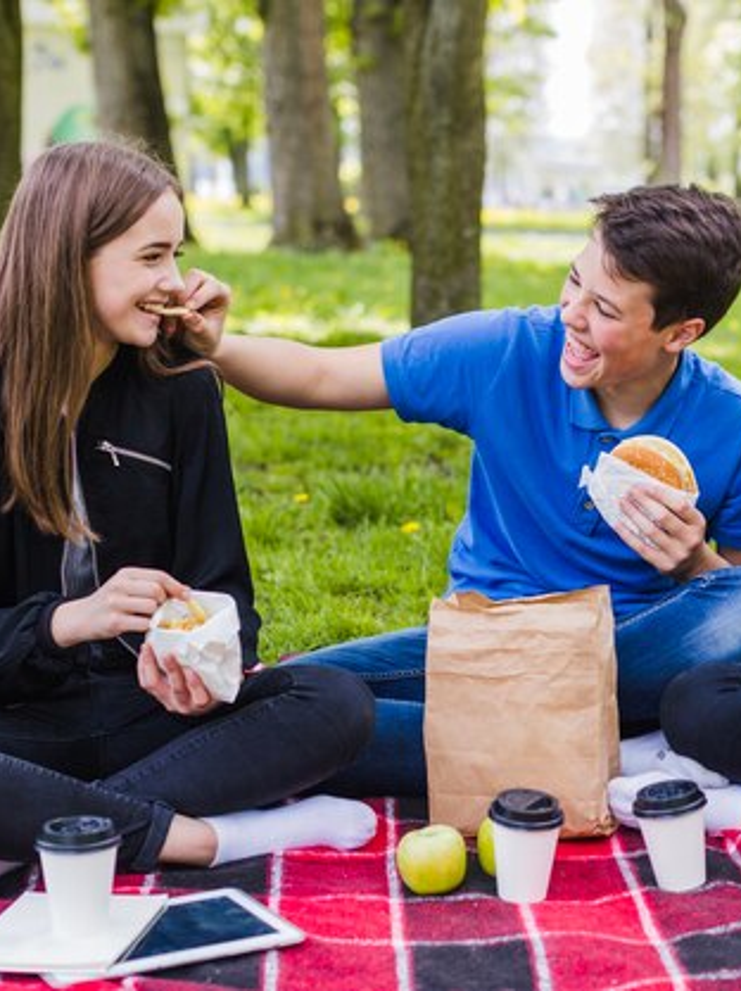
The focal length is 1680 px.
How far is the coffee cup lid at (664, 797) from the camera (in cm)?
282.4
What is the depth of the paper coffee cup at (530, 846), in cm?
276.6
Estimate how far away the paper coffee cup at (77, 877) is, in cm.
243.4
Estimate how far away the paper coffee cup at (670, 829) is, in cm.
283.8
